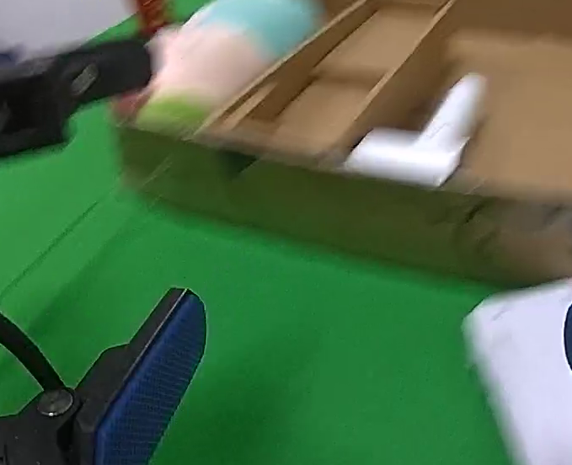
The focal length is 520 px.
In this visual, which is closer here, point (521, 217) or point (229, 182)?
point (521, 217)

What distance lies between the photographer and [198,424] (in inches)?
8.46

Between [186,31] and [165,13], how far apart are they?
322 millimetres

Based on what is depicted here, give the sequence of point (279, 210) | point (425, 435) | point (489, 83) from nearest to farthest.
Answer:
point (425, 435), point (279, 210), point (489, 83)

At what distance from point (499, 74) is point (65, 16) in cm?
194.2

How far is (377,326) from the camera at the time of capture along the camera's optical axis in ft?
0.779

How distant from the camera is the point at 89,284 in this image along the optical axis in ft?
0.945

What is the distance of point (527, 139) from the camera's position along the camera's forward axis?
31.3 cm

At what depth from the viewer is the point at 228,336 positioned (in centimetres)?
24.8

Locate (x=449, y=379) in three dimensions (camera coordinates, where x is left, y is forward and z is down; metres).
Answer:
(-0.068, 0.209, 0.066)

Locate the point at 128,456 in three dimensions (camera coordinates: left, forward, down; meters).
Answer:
(0.029, 0.083, 0.040)

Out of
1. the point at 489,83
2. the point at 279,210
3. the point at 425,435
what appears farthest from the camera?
the point at 489,83

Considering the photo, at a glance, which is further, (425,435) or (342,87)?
(342,87)

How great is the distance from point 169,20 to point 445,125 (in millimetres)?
454

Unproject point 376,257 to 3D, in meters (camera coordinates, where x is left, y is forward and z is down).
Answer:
(-0.046, 0.258, 0.013)

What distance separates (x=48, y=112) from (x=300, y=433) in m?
0.154

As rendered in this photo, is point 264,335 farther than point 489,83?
No

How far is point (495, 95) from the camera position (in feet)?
1.194

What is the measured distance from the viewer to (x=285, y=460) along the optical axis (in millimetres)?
197

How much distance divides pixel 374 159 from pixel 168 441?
163 millimetres

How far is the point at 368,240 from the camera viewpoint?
25.2cm

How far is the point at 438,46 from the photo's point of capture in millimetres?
366

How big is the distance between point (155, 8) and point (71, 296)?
17.14 inches
